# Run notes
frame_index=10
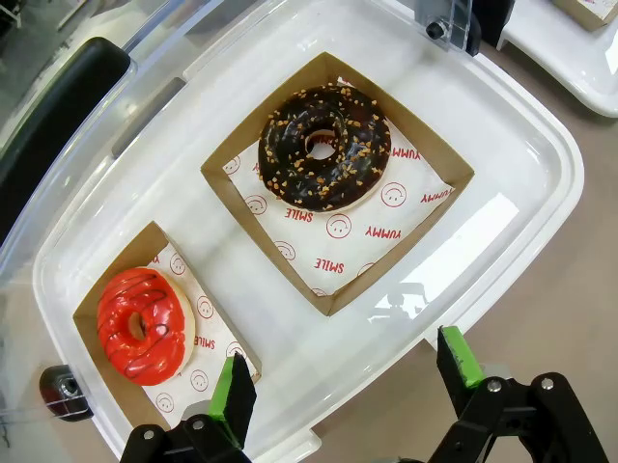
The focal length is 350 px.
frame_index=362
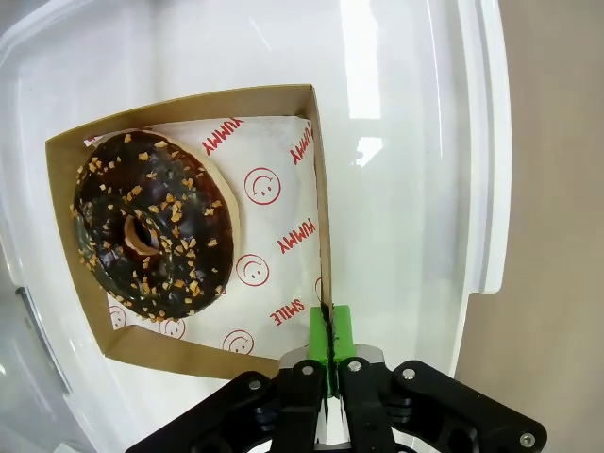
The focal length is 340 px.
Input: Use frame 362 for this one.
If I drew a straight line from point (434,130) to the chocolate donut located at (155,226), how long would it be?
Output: Estimated: 13 centimeters.
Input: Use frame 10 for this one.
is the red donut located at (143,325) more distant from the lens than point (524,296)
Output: yes
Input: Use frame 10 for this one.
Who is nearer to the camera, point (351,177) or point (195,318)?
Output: Pretty sure it's point (351,177).
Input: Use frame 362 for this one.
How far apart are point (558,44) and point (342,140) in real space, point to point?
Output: approx 13 centimeters
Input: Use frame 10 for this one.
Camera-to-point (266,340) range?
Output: Approximately 25 centimeters.
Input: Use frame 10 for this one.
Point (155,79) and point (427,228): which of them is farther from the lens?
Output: Point (155,79), it's more distant.
